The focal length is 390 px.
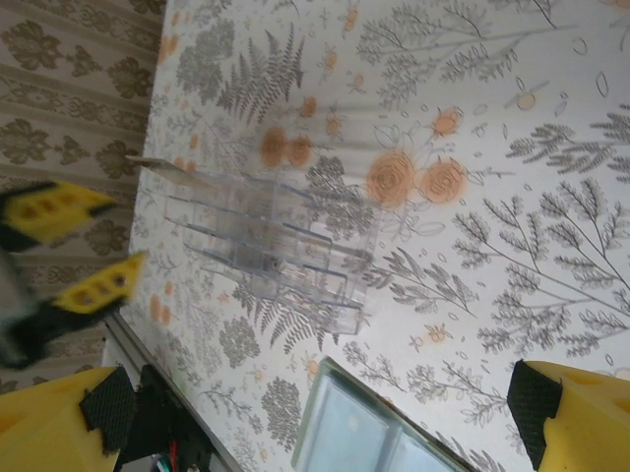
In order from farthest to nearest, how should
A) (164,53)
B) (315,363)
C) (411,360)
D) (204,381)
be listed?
(164,53), (204,381), (315,363), (411,360)

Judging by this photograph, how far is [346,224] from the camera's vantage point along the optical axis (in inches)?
11.95

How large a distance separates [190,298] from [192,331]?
0.041 meters

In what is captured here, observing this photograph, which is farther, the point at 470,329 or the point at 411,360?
the point at 411,360

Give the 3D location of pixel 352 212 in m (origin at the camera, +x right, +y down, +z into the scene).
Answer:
(0.027, -0.018, 0.300)

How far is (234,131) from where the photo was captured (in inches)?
16.99

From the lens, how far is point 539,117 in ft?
0.681

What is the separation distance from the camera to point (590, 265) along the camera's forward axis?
188 millimetres

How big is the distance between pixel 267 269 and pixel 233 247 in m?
0.064

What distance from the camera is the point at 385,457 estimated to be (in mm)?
257

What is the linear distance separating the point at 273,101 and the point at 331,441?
0.309 m

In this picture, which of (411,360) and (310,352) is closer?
(411,360)

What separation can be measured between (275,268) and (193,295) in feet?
0.549

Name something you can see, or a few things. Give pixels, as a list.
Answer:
- clear tray (277, 247)

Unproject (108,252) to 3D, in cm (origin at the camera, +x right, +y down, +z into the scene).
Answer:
(-38.1, 3.0, 69.5)

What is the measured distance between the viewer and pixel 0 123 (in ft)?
1.819

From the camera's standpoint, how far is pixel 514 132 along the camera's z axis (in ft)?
0.712

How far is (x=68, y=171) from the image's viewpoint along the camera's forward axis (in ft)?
2.048
